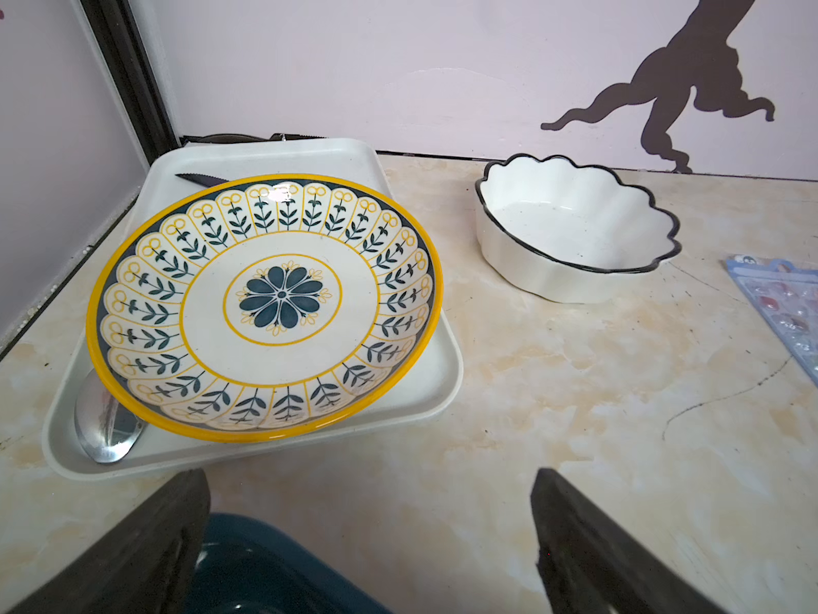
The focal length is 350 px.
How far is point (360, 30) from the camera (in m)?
0.354
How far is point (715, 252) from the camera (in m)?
0.295
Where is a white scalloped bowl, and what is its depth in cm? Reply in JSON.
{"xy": [574, 240], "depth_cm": 28.7}
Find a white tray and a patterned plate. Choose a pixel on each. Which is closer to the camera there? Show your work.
White tray: at (356, 163), depth ≈ 36.7 cm
Patterned plate: at (264, 305), depth ≈ 22.5 cm
Comparison: 22.5 < 36.7
Answer: patterned plate
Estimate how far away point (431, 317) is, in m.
0.184
